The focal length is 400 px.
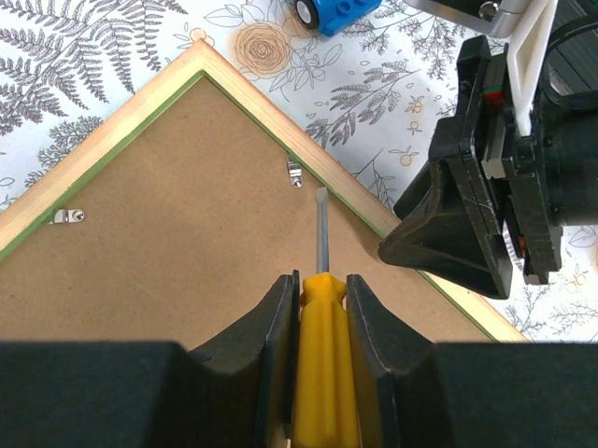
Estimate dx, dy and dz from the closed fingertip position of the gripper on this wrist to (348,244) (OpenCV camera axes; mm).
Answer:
(23, -7, 111)

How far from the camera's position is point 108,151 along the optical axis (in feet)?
0.80

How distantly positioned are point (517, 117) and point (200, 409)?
0.483 feet

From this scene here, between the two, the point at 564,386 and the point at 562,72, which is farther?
the point at 562,72

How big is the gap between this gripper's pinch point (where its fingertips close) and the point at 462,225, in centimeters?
8.6

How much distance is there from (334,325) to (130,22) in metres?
0.26

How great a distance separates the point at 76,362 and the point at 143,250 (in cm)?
22.5

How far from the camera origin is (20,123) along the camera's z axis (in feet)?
0.85

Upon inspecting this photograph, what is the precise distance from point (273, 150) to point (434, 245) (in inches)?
4.67

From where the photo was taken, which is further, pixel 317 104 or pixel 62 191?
pixel 317 104

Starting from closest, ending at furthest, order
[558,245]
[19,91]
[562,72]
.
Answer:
[558,245] < [19,91] < [562,72]

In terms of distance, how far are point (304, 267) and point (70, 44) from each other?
0.680 feet

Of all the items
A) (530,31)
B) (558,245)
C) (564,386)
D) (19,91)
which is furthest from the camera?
(19,91)

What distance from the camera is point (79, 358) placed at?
3.4cm

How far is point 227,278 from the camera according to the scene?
0.818ft

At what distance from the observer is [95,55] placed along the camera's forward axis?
270 millimetres

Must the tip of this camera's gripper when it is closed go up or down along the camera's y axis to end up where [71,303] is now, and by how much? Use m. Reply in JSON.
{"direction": "down", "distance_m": 0.026}

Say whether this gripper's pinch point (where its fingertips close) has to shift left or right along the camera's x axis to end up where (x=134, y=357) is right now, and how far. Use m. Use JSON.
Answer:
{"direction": "left", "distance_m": 0.023}

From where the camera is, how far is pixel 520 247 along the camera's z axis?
0.19m

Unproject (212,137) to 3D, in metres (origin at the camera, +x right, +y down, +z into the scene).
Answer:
(-0.054, -0.055, 0.260)

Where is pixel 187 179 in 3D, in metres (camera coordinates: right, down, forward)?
(-0.068, -0.027, 0.255)

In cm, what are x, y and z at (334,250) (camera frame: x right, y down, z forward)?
(2.4, 1.7, 25.9)

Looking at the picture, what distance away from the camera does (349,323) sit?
3.63 inches

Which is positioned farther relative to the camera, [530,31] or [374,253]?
[374,253]

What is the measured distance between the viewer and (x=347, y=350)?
76 millimetres

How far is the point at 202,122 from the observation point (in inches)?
10.27

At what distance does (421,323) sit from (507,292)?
3.01 inches
